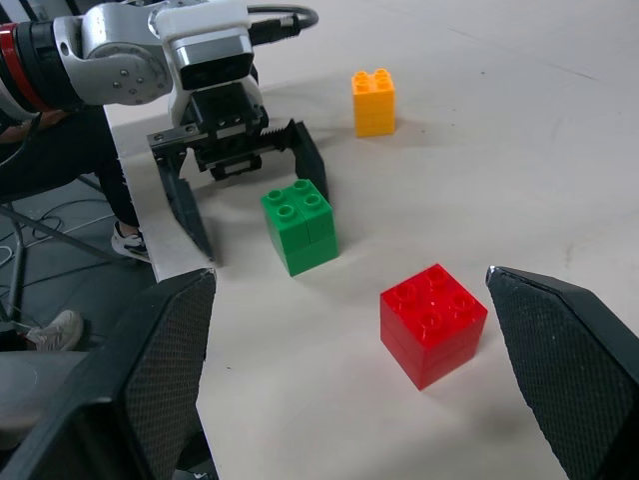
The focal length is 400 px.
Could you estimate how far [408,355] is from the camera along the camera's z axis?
0.513ft

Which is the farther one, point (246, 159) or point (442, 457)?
point (246, 159)

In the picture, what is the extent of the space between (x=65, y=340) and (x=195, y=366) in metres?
1.27

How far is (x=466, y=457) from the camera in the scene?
0.15m

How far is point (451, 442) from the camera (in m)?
0.15

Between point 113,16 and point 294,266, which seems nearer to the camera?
point 294,266

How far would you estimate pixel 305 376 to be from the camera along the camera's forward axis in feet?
0.58

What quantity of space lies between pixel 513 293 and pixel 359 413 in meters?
0.10

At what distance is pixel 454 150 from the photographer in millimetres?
281

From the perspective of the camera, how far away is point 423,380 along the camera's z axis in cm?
15.9

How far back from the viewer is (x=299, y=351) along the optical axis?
18.7cm

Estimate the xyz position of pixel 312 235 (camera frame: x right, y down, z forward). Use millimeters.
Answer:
(-1, -2, 203)

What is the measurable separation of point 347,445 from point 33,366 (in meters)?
0.37

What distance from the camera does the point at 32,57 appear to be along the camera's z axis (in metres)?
0.26

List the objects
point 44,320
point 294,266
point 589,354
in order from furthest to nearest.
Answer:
point 44,320 → point 294,266 → point 589,354

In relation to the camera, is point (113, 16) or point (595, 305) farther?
point (113, 16)

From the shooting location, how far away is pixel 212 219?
0.27 m

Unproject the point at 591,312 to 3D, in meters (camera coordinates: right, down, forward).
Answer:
(0.050, 0.013, 0.070)

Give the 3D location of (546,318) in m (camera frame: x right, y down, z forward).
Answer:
(0.046, 0.016, 0.078)

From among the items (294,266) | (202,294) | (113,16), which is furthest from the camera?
(113,16)

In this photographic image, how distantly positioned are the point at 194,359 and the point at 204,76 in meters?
0.17

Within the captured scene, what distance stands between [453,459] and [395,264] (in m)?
0.10

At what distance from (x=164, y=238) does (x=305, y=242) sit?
0.11 meters
